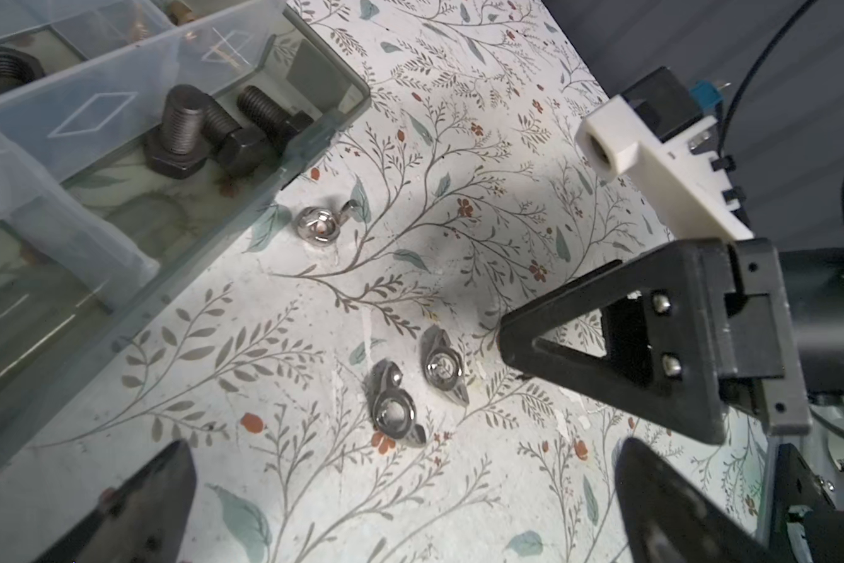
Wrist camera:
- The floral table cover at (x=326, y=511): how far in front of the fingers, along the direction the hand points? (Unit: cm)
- 4.2 centimeters.
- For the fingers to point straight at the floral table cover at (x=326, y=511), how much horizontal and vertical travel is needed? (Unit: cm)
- Left by 3.2 centimeters, down by 8.9 centimeters.
